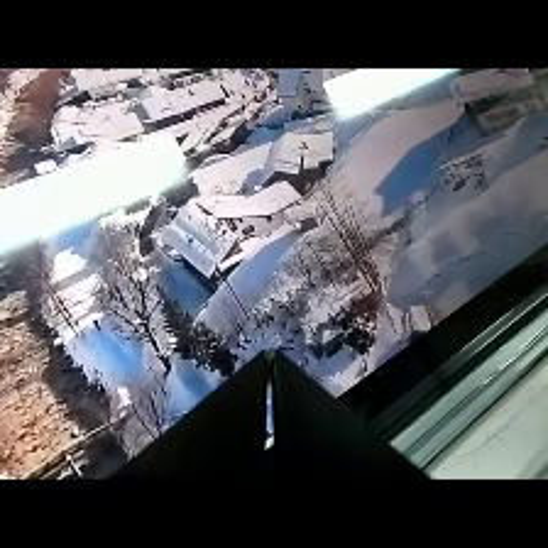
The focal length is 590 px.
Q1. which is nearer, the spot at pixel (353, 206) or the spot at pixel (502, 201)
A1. The spot at pixel (353, 206).

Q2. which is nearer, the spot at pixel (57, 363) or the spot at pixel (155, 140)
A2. The spot at pixel (57, 363).

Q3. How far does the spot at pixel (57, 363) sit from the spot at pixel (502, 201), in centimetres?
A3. ~51.6 centimeters

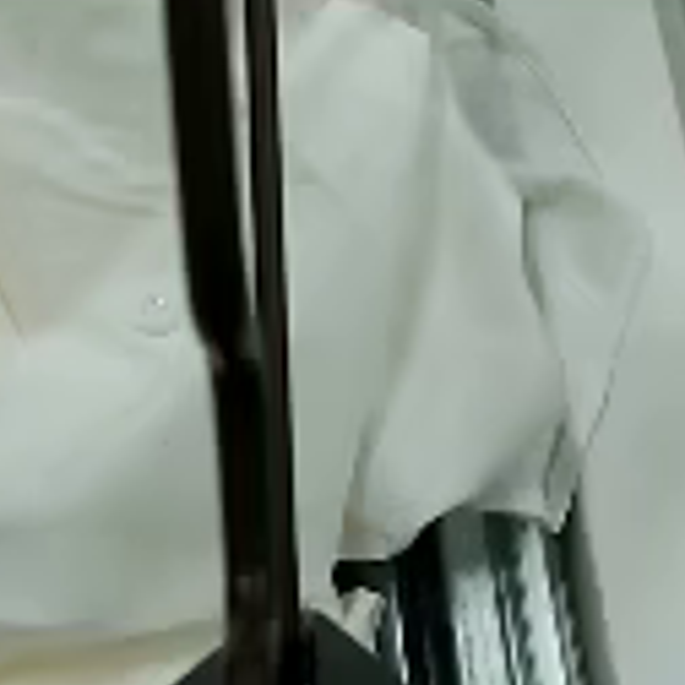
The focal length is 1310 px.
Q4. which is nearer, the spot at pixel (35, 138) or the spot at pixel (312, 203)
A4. The spot at pixel (312, 203).

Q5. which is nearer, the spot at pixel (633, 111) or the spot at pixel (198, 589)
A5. The spot at pixel (198, 589).

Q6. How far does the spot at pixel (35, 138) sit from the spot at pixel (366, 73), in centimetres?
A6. ~10.2 centimeters

